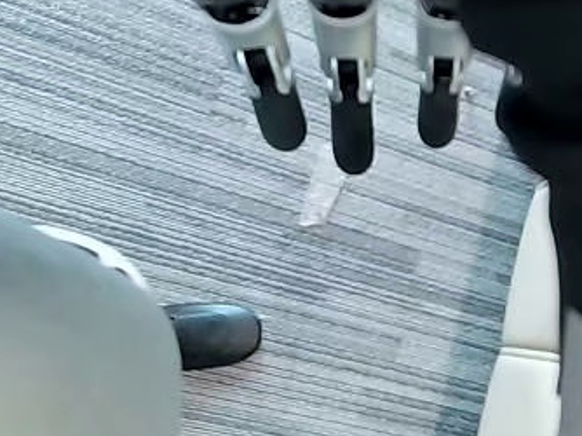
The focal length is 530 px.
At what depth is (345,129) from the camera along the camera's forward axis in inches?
7.28

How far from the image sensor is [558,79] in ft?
0.19

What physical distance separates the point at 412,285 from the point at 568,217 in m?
0.59

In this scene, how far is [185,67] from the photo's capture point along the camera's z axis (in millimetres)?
671

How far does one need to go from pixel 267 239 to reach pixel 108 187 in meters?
0.17

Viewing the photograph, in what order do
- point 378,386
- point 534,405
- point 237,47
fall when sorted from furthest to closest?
point 378,386
point 534,405
point 237,47

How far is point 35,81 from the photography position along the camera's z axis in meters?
0.65

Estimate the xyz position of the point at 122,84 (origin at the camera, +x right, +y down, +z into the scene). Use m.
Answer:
(-0.180, -0.147, 0.659)

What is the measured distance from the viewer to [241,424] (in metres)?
0.59

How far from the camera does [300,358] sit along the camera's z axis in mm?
609

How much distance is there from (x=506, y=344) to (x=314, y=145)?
33.0cm

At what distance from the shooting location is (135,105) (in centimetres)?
65.5

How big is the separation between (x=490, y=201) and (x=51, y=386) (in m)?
0.60

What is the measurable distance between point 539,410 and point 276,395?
294 mm

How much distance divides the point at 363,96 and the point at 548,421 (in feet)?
1.20

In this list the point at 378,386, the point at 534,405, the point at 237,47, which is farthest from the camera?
the point at 378,386

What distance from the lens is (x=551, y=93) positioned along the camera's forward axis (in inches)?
2.41

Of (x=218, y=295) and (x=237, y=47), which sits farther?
(x=218, y=295)

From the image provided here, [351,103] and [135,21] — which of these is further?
[135,21]

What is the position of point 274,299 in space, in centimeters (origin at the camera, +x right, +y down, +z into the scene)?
(-1.7, 9.4, 62.1)

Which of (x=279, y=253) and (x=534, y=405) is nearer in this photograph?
(x=534, y=405)

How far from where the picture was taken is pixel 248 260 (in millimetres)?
629

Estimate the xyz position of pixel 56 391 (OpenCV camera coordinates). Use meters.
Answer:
(-0.067, 0.051, 0.170)
